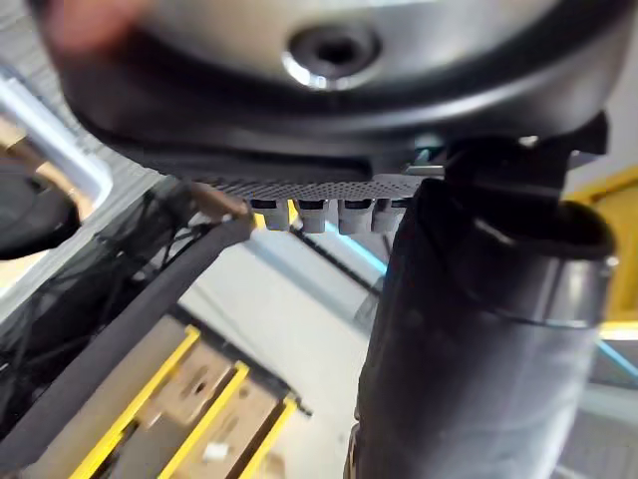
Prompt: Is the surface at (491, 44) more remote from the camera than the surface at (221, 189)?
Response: No.

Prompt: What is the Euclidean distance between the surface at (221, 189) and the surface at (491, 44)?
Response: 0.064 metres.

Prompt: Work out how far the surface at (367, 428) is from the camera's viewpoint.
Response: 0.072 metres.

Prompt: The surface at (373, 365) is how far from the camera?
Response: 0.071 metres.

